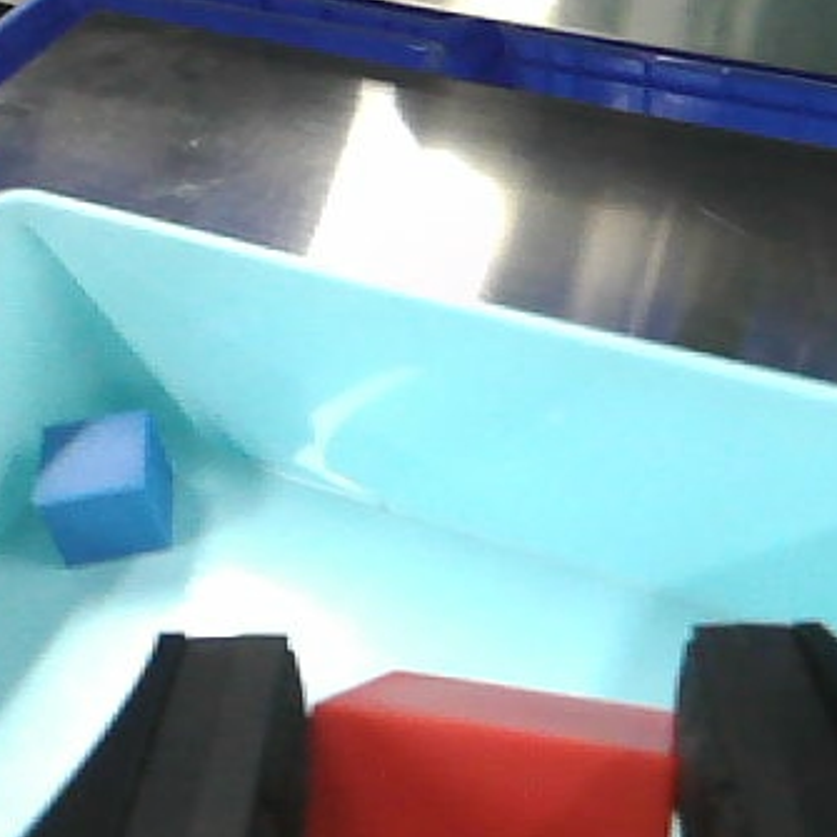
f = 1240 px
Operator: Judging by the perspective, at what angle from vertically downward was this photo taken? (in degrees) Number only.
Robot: 44
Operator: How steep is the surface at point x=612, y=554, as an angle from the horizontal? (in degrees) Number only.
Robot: 90
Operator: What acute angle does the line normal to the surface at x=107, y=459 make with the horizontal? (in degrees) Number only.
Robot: 87
